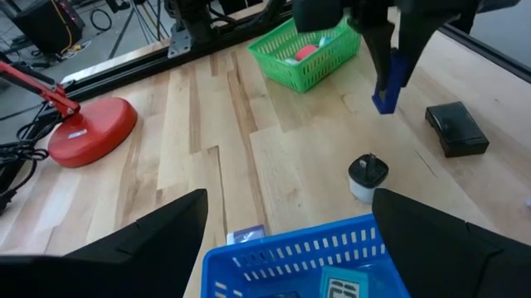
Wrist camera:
[request] you need to point at the green tray @ (277, 46) - up or down in your camera picture?
[reply] up
[request] How far is the green tray @ (277, 46) from me, looking through this camera? Measure in mm.
[reply] 430 mm
